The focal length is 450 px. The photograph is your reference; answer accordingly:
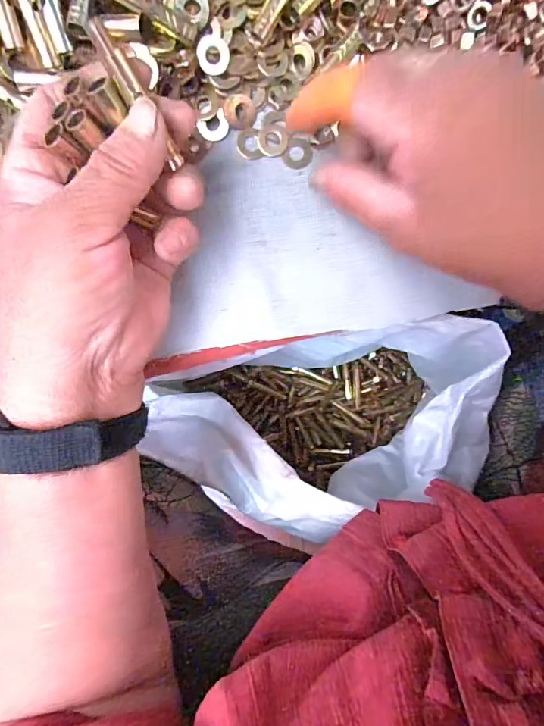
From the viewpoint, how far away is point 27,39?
212mm

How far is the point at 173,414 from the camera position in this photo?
0.45 meters

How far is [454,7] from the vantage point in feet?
0.77

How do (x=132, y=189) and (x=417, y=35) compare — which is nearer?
(x=132, y=189)

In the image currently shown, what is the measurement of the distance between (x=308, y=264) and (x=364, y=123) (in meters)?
0.09

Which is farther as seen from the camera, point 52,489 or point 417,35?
point 417,35

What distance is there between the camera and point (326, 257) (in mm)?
250

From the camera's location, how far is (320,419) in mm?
568

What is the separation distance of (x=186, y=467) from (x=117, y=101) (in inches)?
11.26

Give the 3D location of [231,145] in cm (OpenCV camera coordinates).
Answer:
(-2.2, -11.8, 24.3)

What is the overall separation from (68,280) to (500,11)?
0.25m

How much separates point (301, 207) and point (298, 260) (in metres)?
0.03

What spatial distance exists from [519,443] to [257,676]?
10.97 inches

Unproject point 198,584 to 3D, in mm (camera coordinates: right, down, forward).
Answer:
(-53, 160, 321)

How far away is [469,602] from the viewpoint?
0.739 feet

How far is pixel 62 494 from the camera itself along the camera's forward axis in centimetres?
19.6

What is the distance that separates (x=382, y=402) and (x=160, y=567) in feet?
1.13

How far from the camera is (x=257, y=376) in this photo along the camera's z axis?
22.11 inches

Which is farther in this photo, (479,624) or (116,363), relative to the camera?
(479,624)

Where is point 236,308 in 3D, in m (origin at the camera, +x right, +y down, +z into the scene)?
(-0.020, -0.031, 0.253)

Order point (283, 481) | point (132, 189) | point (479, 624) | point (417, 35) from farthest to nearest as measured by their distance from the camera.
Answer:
point (283, 481) → point (417, 35) → point (479, 624) → point (132, 189)

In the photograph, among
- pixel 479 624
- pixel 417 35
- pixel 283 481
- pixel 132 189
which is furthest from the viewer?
pixel 283 481

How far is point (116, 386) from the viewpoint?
0.644 ft
